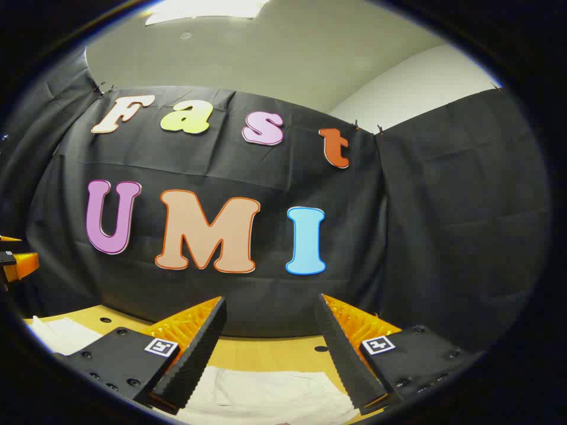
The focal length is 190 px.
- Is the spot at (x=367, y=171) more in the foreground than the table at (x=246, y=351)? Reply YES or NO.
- NO
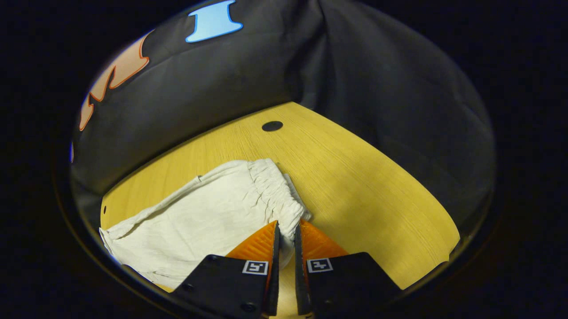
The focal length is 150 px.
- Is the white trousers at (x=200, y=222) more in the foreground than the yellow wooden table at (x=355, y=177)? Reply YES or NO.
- YES
